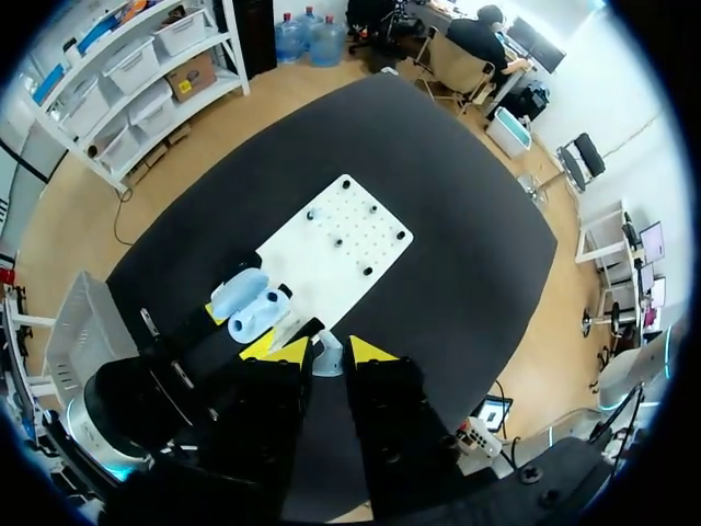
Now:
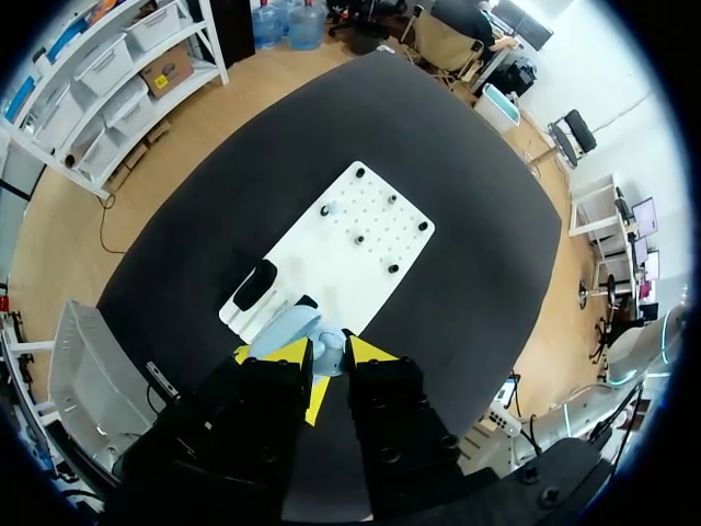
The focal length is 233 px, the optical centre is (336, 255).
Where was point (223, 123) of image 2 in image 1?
[241, 132]
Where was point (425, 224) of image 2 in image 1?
[403, 233]
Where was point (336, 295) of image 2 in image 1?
[313, 290]
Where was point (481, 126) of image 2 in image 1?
[478, 148]
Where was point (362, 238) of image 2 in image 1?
[341, 241]
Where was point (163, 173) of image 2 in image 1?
[180, 175]
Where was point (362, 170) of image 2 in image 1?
[347, 182]
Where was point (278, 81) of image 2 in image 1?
[296, 96]
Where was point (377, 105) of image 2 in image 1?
[371, 124]
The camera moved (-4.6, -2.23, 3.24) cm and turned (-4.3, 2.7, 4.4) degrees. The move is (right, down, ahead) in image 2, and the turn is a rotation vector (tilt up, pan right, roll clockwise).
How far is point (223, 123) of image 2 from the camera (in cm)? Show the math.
In image 1: (241, 132)
Lens distortion: too large to triangulate
Depth ≈ 111.0 cm
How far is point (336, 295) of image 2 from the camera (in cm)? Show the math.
In image 1: (313, 290)
Lens distortion: small
Without the rotation = (313, 290) rotated by (4.3, -2.7, -4.4) degrees = (304, 275)
Disparity in x = 304 - 336 = -32 px
Pixels from centre = 304 - 336 = -32 px
Depth = (focal length * move right - pixels from centre * move ahead) / disparity = (233 * (-4.6) - (-32) * 3.24) / (-32) = (-1071.8 - (-103.68)) / (-32) = -968.12 / (-32) = 30.3 cm
